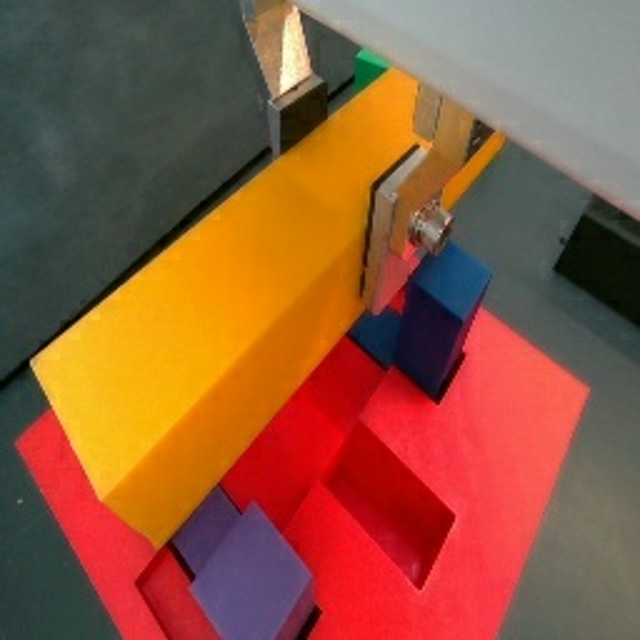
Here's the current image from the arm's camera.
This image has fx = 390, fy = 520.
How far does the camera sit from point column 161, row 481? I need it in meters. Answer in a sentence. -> Measured from the camera, point column 161, row 481 is 0.093 m away.
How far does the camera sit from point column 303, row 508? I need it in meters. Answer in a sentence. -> Measured from the camera, point column 303, row 508 is 0.196 m away.
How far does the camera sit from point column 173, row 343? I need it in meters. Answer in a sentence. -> Measured from the camera, point column 173, row 343 is 0.097 m away.
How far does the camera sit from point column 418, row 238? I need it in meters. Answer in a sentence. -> Measured from the camera, point column 418, row 238 is 0.108 m away.
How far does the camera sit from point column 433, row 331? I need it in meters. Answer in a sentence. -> Measured from the camera, point column 433, row 331 is 0.195 m away.
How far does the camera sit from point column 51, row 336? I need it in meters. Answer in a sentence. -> Measured from the camera, point column 51, row 336 is 0.301 m away.
